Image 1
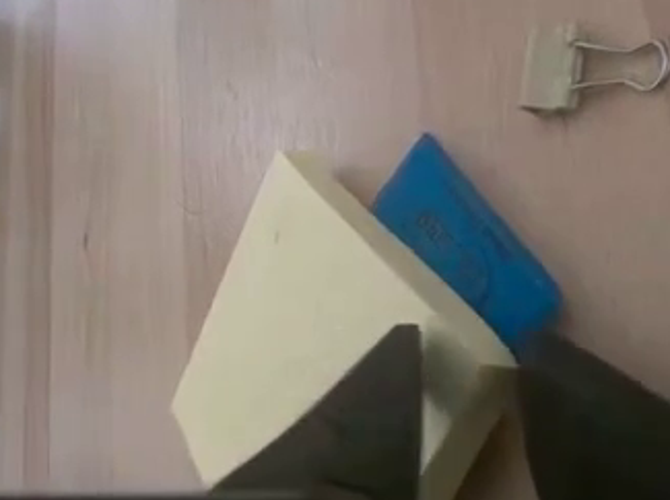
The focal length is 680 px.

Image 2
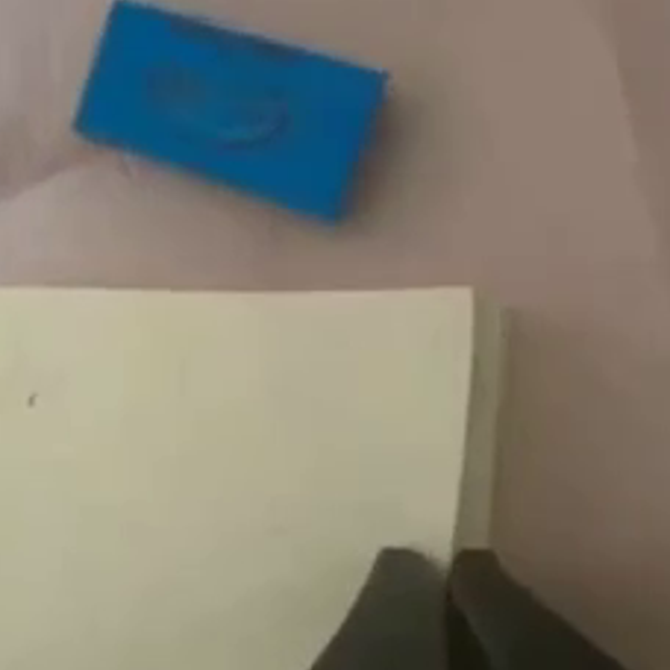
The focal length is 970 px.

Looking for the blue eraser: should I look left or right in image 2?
left

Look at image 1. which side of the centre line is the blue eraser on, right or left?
right

